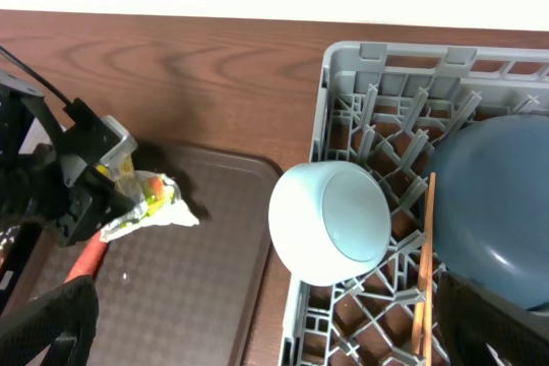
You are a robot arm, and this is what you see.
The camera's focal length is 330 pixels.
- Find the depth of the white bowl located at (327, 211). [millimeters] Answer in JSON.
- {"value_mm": 266}
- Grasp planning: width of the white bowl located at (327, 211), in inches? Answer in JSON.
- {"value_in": 4.3}
